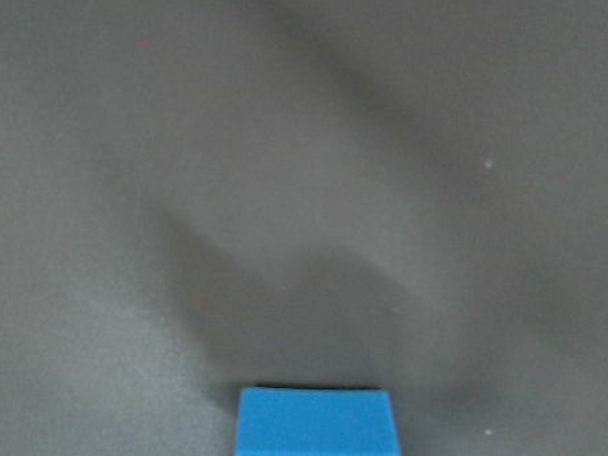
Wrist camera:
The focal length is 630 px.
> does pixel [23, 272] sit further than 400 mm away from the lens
No.
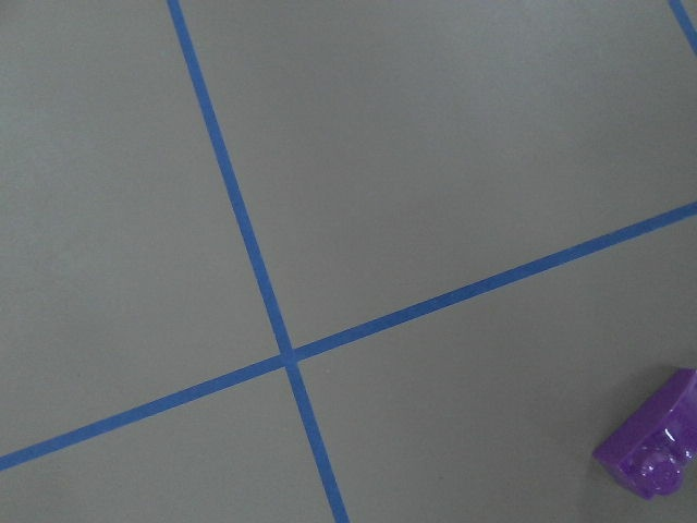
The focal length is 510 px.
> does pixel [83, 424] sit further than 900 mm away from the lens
No.
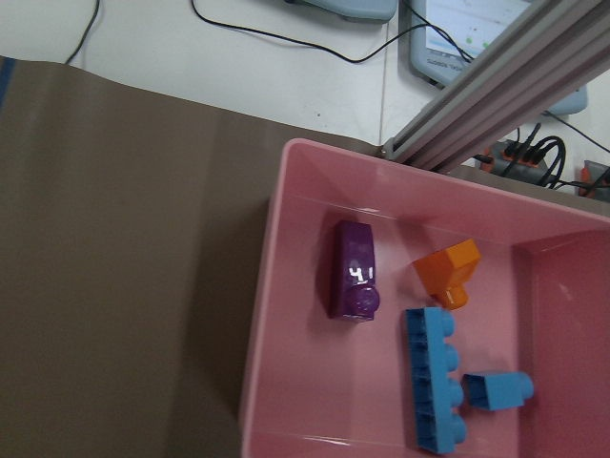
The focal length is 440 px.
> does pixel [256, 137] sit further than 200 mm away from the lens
Yes.
